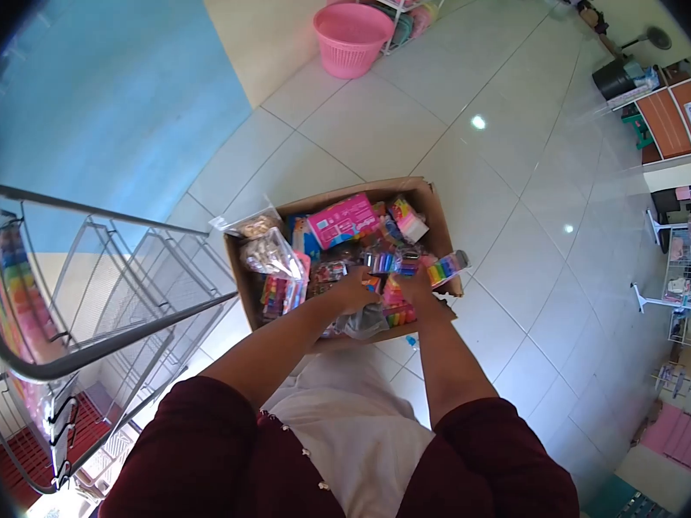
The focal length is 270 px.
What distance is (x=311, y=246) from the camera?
0.70 m

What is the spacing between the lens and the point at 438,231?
0.67 metres

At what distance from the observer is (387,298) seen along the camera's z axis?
0.70m

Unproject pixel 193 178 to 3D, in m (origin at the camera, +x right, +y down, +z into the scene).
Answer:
(-0.521, -0.280, 0.776)

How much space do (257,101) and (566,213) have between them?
4.623 ft

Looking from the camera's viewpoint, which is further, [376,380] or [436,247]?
[436,247]

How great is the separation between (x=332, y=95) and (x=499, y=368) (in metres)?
1.23

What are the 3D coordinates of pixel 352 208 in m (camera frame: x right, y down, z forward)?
(0.017, -0.129, 0.666)

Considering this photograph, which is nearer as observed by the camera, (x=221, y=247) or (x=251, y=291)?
(x=251, y=291)

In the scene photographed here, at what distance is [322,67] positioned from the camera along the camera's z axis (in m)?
0.84

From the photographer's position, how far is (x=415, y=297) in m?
0.54

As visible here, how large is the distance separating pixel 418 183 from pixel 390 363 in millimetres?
585

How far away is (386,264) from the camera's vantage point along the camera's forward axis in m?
0.68

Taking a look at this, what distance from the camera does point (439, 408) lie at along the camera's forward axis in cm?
33.8

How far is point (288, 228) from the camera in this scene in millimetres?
702

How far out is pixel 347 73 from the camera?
0.79 metres

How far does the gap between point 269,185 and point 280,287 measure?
348 mm

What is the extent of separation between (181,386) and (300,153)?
75.7cm

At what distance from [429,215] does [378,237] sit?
15.5 cm

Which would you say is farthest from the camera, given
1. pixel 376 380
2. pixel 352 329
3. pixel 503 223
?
pixel 503 223

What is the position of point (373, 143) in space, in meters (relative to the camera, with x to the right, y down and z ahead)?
(0.093, -0.396, 0.845)

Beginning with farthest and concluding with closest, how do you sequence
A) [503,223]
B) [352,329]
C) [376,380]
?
[503,223], [376,380], [352,329]

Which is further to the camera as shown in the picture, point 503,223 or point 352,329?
point 503,223
